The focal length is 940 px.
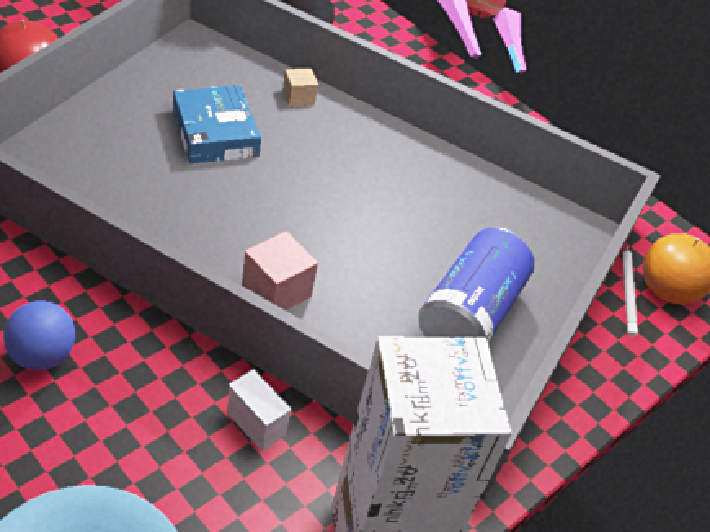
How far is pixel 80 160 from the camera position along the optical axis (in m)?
0.959

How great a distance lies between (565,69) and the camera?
2.438 metres

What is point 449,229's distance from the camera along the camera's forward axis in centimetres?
97.4

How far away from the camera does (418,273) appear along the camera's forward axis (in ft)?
3.032

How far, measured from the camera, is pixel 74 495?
2.293ft

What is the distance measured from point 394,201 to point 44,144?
1.206ft

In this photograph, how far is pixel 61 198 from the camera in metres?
0.824

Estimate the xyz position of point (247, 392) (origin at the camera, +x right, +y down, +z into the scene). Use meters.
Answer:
(-0.086, 0.101, 0.755)

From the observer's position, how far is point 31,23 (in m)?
0.994

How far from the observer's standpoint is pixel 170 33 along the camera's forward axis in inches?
44.68

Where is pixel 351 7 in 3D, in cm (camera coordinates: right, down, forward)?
(-0.4, -34.4, 124.3)

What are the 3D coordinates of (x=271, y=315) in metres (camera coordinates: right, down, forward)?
(-0.068, 0.040, 0.767)

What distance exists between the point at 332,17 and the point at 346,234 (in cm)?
35.1

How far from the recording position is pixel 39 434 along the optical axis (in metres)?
0.744
